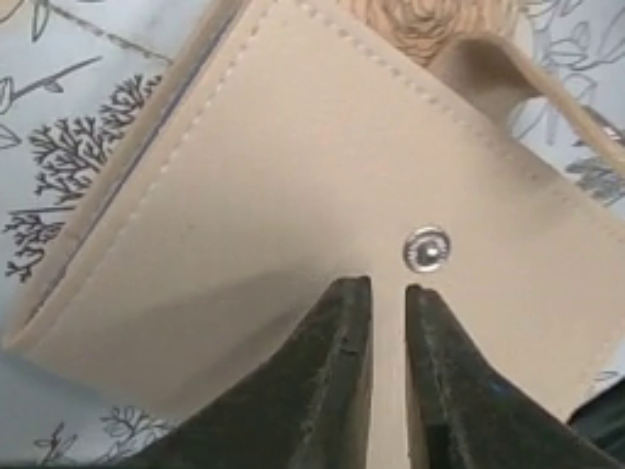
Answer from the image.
the depth at the holder at column 345, row 211? Measure in cm. Digits only. 16.1
Please determine how far apart the surface at column 115, row 245 and the holder at column 345, row 211 are. Measure in cm. Digits only. 3.7
Tell me the distance between the surface at column 506, row 460 and the surface at column 179, row 130. Measure in cm. Digits only. 8.3
What's the camera's distance to the surface at column 472, row 57? Measure in cm. Digits only. 18.3
The surface at column 198, row 108 is less than 36 cm from camera, true? Reply YES or NO. YES
The surface at column 506, row 460 or the surface at column 115, row 245, farther from camera? surface at column 115, row 245
